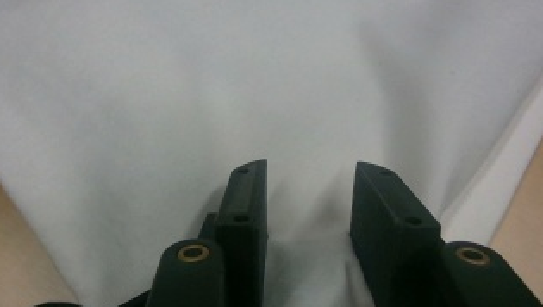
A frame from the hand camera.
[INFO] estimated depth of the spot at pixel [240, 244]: 3in
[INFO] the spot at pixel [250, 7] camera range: 6in
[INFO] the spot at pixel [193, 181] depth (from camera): 4in
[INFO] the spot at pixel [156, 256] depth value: 4in
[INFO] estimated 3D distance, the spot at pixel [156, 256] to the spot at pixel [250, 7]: 4in
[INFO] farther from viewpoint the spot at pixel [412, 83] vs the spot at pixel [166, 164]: The spot at pixel [412, 83]
